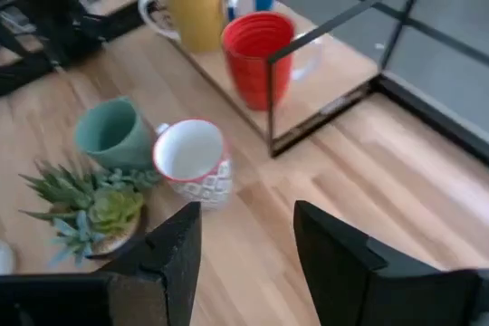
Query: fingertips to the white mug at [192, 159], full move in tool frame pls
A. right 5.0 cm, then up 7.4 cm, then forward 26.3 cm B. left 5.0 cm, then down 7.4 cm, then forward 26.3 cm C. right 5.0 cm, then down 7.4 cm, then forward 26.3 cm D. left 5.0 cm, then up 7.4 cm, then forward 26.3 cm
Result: B.
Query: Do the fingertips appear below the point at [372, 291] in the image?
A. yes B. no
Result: B.
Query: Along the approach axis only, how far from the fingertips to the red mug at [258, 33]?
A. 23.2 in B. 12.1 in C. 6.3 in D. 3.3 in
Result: B.
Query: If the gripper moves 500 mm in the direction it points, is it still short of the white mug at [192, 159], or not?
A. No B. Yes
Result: A.
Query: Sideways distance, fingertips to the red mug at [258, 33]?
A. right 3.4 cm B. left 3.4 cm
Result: A.
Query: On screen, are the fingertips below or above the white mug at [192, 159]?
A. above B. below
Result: B.
